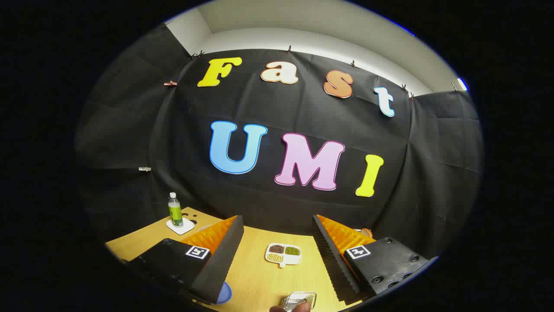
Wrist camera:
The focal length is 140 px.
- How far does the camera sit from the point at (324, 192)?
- 78.1 cm from the camera.
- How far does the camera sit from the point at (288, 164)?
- 76.7 cm from the camera.
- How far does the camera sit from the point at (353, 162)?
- 76.4 cm from the camera.
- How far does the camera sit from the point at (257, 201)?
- 79.1 cm from the camera.
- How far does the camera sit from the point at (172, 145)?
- 77.3 cm from the camera.
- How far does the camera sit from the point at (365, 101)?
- 72.2 cm from the camera.
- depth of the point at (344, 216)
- 79.8 cm or so.
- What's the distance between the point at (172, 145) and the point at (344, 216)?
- Best guess: 128.2 cm.
